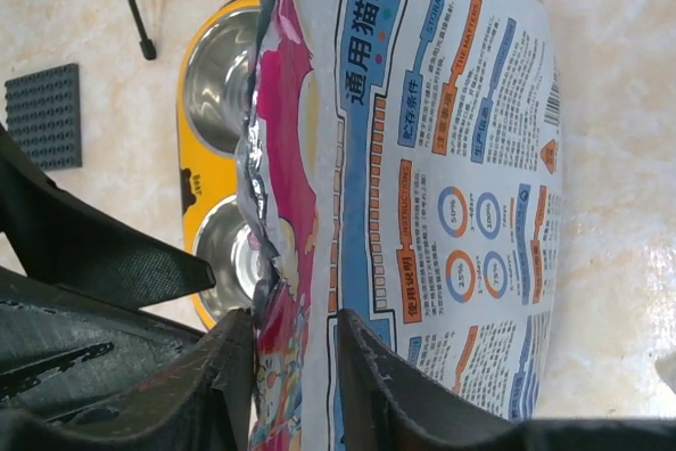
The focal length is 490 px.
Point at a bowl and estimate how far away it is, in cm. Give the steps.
Pixel: (220, 60)
Edge pixels: (206, 145), (227, 14)
Apparent size = sqrt((227 - 206)^2 + (145 - 14)^2) = 133 px
Physical size: about 12.4 cm
Depth = focal length * physical size / apparent size = 490 * 12.4 / 133 = 45.7 cm
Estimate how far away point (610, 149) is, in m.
0.373
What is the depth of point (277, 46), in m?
0.132
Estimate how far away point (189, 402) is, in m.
0.077
